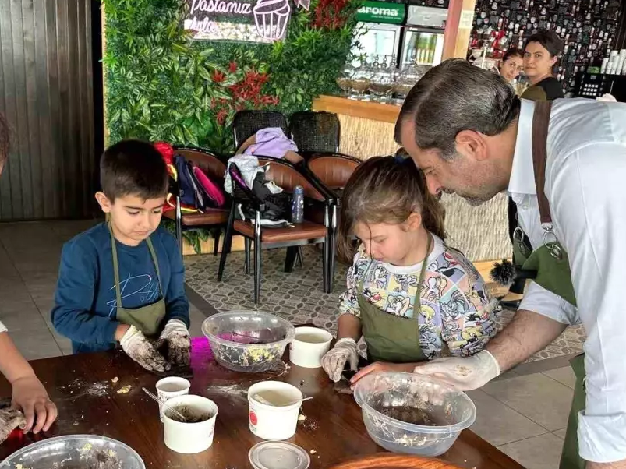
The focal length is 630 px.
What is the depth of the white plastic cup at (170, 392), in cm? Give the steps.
Edges: (157, 401), (187, 379)
Physical size ≈ 8.1 cm
Apparent size = sqrt((187 - 157)^2 + (401 - 379)^2) = 37 px
Depth = focal length * physical size / apparent size = 630 * 8.1 / 37 = 137.9 cm
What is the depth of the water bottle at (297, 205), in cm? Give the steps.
Edges: (298, 185), (296, 224)
Physical size ≈ 27.3 cm
Apparent size = sqrt((298 - 296)^2 + (224 - 185)^2) = 39 px
Depth = focal length * physical size / apparent size = 630 * 27.3 / 39 = 441.0 cm
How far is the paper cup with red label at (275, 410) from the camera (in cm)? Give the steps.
Edges: (275, 380), (275, 441)
Physical size ≈ 12.3 cm
Apparent size = 441 - 380 = 61 px
Depth = focal length * physical size / apparent size = 630 * 12.3 / 61 = 127.0 cm
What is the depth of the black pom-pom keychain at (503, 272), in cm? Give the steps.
Edges: (491, 278), (520, 278)
Physical size ≈ 9.7 cm
Apparent size = 520 - 491 = 29 px
Depth = focal length * physical size / apparent size = 630 * 9.7 / 29 = 210.7 cm
